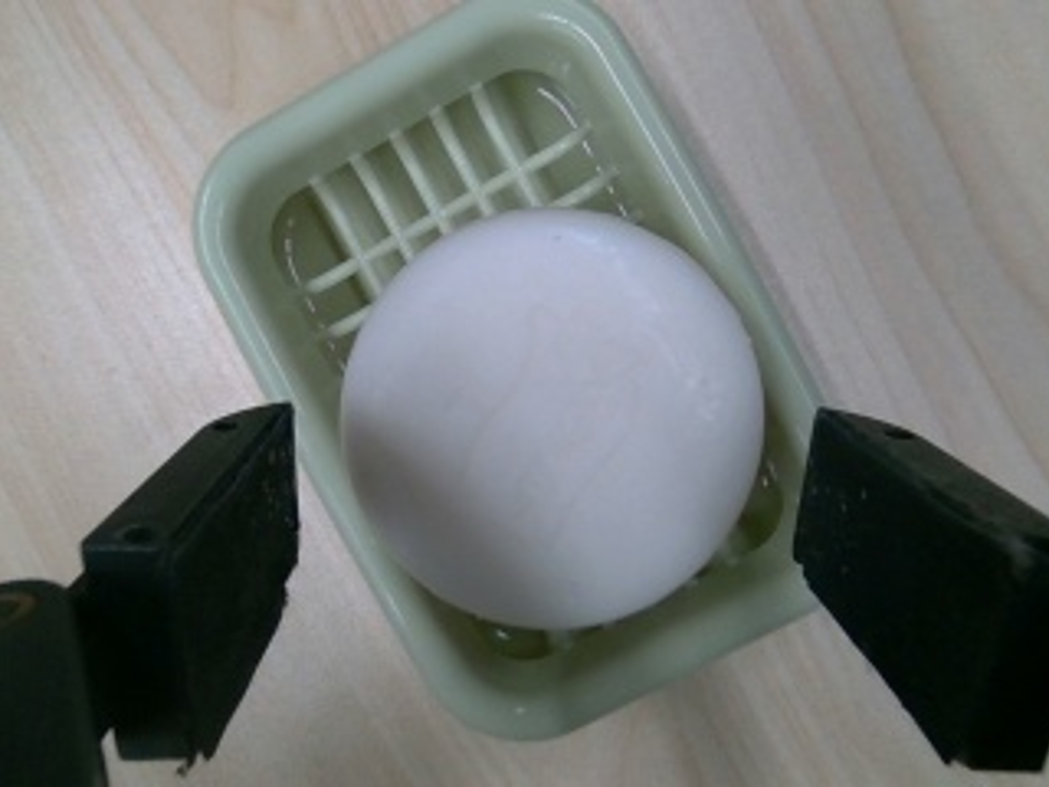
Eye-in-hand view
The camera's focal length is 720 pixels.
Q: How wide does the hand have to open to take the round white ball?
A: 64 mm
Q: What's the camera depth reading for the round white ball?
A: 105 mm
